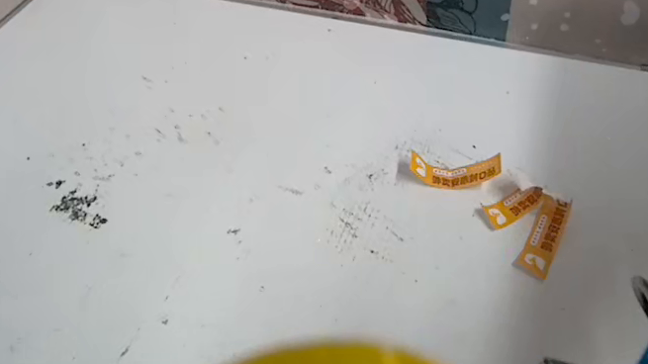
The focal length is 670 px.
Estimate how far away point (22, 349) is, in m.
0.424
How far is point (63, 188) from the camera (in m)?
0.525
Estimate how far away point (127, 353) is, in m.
0.419
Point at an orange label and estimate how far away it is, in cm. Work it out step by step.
Pixel: (445, 178)
Edges: (411, 169), (500, 171)
Apparent size = sqrt((500 - 411)^2 + (171 - 169)^2) = 89 px
True size ≈ 6.7 cm
Distance from the camera = focal length * true size / apparent size = 670 * 6.7 / 89 = 50.4 cm
